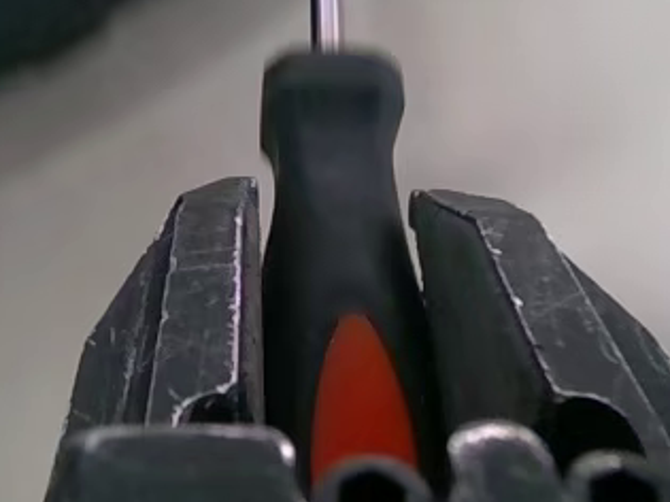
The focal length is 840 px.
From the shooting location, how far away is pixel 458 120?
13.1 centimetres

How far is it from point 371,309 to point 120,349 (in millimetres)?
31

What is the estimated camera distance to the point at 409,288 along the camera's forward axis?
0.326 ft

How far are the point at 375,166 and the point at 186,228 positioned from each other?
1.34 inches

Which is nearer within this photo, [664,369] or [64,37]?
[664,369]

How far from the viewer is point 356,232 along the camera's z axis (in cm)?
10.2

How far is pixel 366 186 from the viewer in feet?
0.356

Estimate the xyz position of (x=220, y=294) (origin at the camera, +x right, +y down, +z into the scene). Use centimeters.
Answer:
(-1.0, 0.4, 7.4)

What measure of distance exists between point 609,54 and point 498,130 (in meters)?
0.025

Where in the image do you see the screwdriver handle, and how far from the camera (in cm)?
(337, 256), 9.8 cm

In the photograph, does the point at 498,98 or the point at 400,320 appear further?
the point at 498,98

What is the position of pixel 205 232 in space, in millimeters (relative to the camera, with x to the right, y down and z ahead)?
(-13, -2, 85)

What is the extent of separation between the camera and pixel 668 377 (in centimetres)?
7.0

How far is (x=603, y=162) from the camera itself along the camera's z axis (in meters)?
0.134

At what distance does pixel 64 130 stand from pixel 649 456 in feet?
0.351

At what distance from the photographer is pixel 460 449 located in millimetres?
62

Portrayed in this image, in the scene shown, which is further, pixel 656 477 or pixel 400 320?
pixel 400 320

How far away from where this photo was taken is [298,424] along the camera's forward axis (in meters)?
0.083
